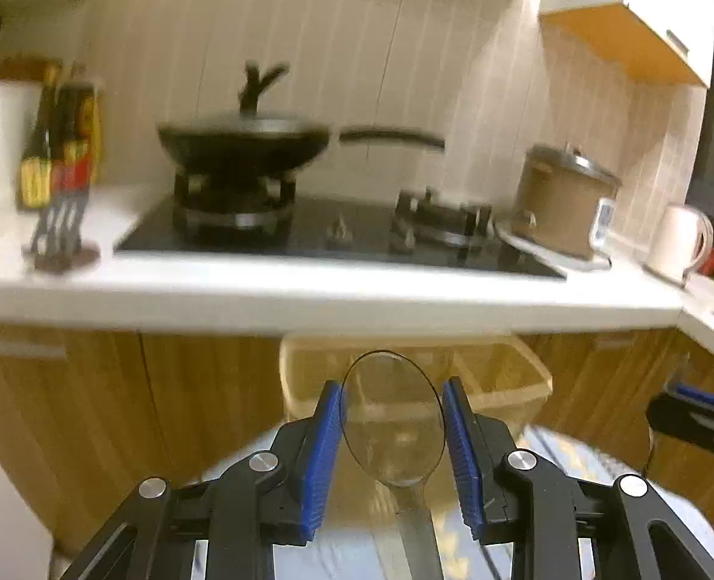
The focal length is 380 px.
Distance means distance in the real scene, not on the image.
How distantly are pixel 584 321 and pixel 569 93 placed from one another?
871mm

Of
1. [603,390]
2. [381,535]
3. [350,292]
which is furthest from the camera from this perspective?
[603,390]

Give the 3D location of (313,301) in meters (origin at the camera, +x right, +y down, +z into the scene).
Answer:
(-0.047, 0.012, 0.395)

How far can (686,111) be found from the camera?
0.848m

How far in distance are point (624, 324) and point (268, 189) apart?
71.4cm

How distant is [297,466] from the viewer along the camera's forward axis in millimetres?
81

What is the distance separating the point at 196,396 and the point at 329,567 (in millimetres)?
279

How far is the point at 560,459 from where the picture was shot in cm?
34.1

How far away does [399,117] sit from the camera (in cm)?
89.6

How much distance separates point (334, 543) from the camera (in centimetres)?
24.7

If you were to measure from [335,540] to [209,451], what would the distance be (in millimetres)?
293

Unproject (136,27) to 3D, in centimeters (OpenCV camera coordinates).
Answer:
(-55.2, -62.9, 62.1)

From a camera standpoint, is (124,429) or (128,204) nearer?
(124,429)

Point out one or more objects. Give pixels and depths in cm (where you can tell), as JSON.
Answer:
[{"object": "black wok", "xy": [243, 145], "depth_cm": 48.8}, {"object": "clear plastic spoon", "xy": [392, 432]}, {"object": "tan slatted basket", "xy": [493, 377], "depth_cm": 29.2}, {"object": "white counter", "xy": [298, 291], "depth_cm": 39.1}, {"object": "rice cooker", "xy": [566, 206], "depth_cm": 74.9}]

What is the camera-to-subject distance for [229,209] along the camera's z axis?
575 millimetres

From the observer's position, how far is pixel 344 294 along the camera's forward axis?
0.404m

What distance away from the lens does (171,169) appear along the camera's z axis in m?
0.811

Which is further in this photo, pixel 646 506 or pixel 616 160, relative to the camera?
pixel 616 160
